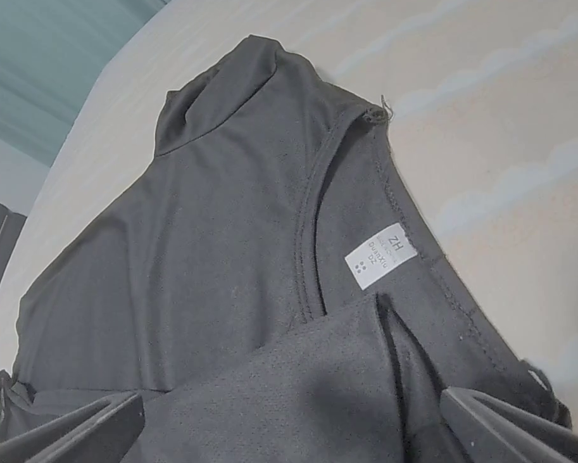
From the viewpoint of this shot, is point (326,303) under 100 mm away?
no
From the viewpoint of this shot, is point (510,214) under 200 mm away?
yes
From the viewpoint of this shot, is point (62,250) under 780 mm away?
yes
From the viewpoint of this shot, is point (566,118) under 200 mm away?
yes
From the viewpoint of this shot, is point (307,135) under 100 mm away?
no
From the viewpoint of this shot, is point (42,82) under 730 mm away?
no
